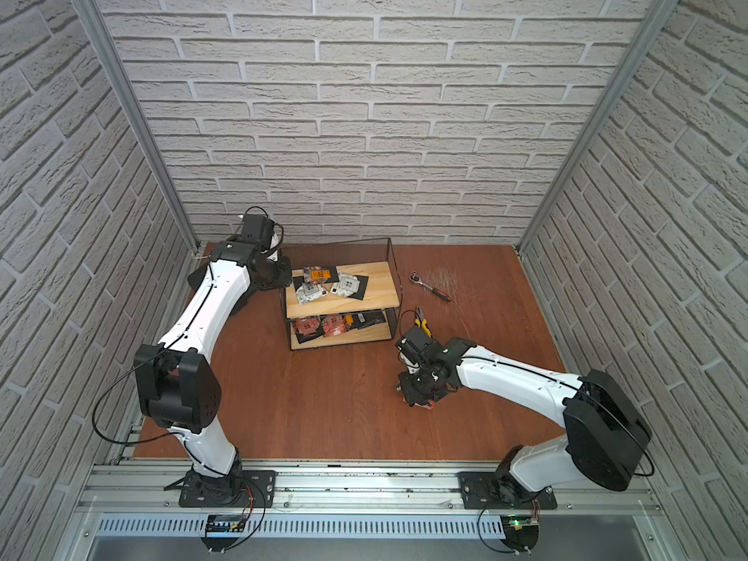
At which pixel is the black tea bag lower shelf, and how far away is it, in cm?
(361, 319), 100.9 cm
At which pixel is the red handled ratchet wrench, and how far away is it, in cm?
(414, 276), 112.0 cm
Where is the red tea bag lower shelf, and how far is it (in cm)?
(303, 326), 99.4 cm
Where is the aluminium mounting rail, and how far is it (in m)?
(304, 492), 0.766 m
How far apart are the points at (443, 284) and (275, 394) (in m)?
0.62
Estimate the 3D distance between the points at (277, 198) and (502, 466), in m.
0.93
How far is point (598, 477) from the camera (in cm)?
47.2
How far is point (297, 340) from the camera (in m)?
0.97
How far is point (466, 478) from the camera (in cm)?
76.8
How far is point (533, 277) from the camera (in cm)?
121.0
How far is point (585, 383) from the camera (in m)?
0.47
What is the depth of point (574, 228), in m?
1.00
